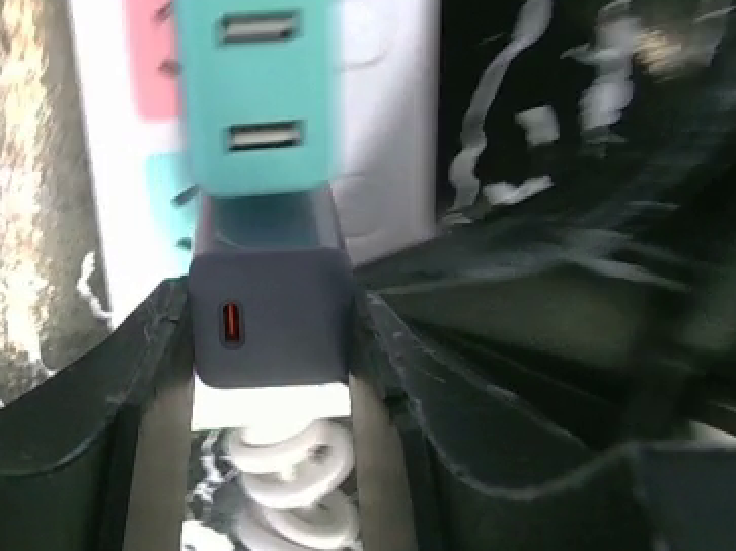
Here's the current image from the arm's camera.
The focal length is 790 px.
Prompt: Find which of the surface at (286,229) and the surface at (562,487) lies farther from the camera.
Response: the surface at (286,229)

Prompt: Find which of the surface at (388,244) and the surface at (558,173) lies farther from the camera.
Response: the surface at (558,173)

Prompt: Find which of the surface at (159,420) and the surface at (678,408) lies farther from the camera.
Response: the surface at (678,408)

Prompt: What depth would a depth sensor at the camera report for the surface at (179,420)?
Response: 12.6 centimetres

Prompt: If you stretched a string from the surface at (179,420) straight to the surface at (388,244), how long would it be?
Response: 8.1 centimetres

